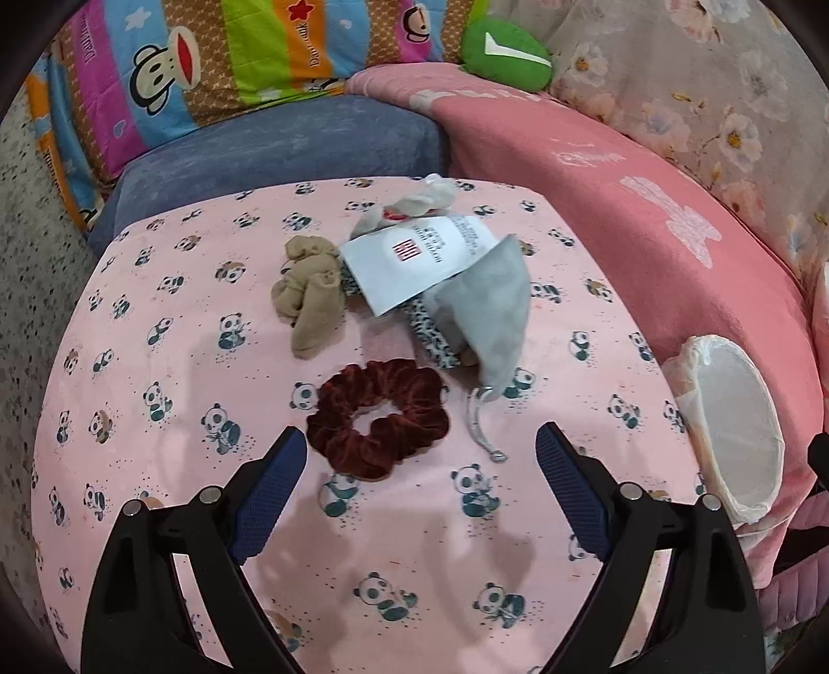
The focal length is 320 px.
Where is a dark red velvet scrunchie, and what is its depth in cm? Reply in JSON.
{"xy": [395, 436], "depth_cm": 17.1}
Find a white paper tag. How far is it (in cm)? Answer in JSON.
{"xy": [392, 263], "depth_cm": 21.4}
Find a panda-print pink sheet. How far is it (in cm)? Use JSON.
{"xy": [176, 380], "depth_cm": 19.3}
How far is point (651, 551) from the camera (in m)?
0.045
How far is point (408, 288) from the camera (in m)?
0.210
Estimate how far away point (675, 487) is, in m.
0.184
